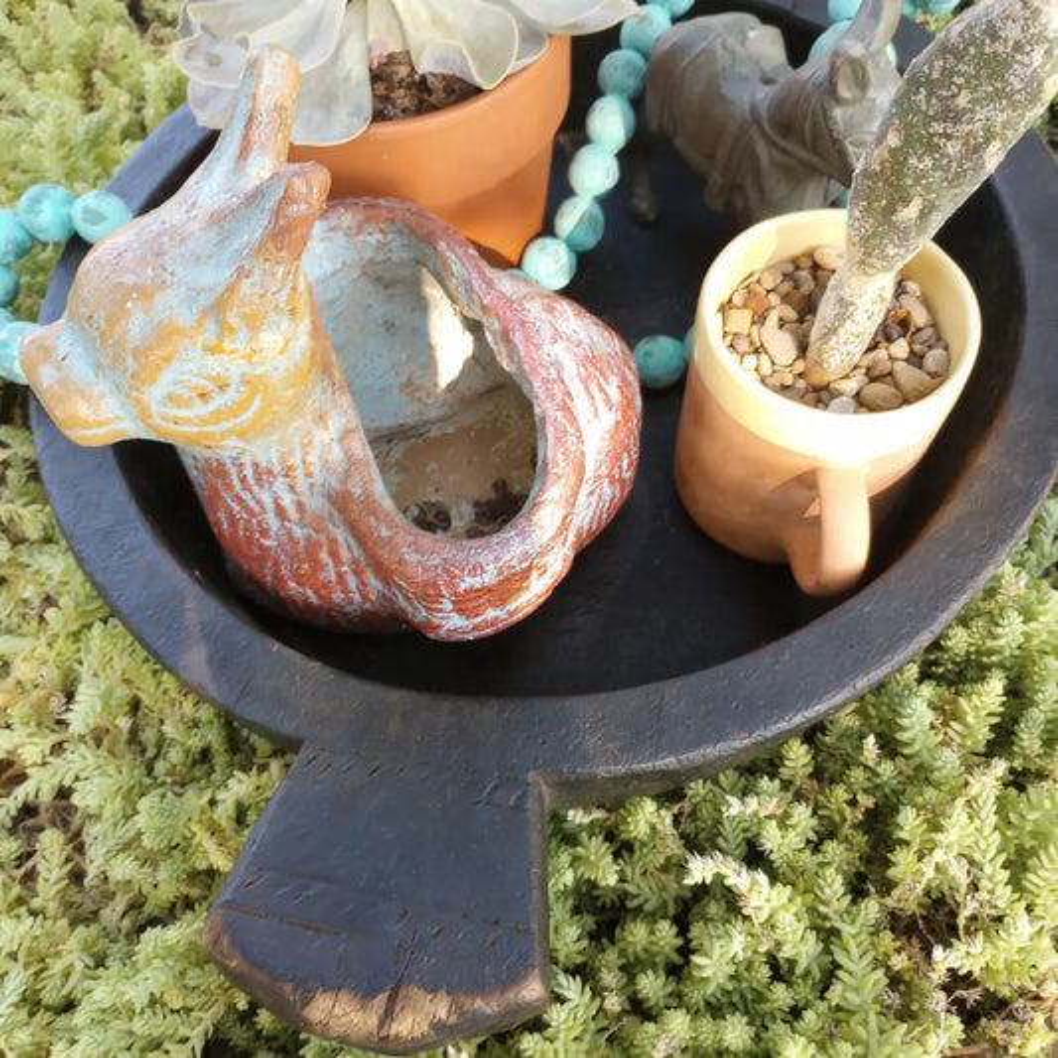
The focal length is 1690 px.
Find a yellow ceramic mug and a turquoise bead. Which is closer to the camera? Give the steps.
Yellow ceramic mug: at (794, 445), depth ≈ 46.1 cm
Turquoise bead: at (98, 215), depth ≈ 51.8 cm
Depths: 46.1 < 51.8
Closer: yellow ceramic mug
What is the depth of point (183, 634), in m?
0.454
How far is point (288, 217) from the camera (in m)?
0.379
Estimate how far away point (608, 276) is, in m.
0.594
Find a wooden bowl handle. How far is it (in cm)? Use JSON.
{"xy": [390, 904], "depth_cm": 41.3}
